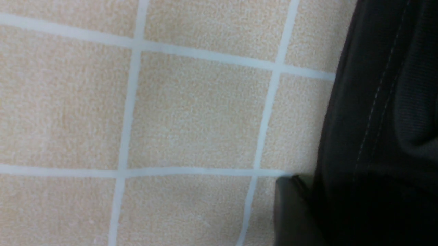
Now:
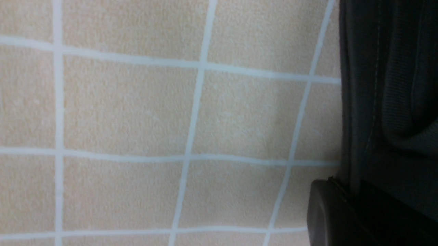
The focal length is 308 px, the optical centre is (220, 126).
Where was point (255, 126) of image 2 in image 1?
hidden
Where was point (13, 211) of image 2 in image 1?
out of view
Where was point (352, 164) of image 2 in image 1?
moved
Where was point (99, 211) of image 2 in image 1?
out of view
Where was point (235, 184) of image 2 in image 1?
out of view
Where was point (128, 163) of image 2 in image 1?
out of view
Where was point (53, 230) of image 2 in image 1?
out of view
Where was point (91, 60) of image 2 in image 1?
[149, 178]
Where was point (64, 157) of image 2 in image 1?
out of view
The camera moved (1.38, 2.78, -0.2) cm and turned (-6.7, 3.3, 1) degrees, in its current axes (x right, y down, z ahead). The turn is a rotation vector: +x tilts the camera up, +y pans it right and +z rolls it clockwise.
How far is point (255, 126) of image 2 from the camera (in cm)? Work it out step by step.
In image 1: hidden, so can't triangulate
Estimated depth ≈ 13.4 cm
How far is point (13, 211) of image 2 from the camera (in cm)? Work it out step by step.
In image 1: out of view, so can't triangulate
Estimated depth ≈ 11.7 cm
